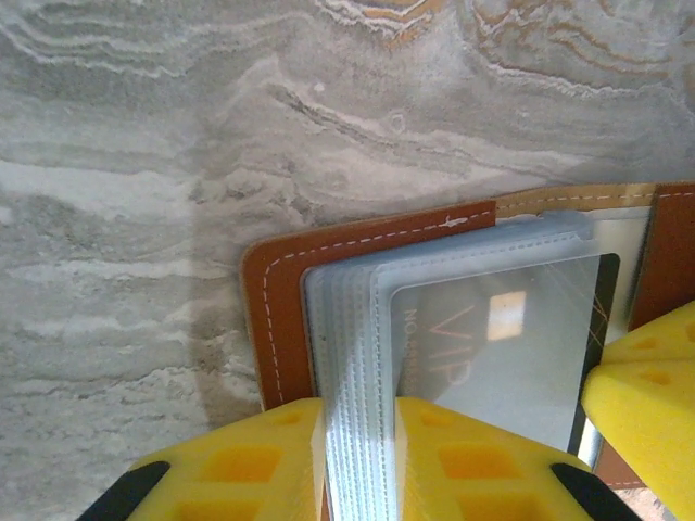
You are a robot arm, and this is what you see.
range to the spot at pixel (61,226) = 0.066 meters
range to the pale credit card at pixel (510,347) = 0.097 meters
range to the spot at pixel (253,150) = 0.074 meters
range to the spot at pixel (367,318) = 0.083 meters
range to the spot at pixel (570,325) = 0.101 meters
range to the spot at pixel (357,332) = 0.085 meters
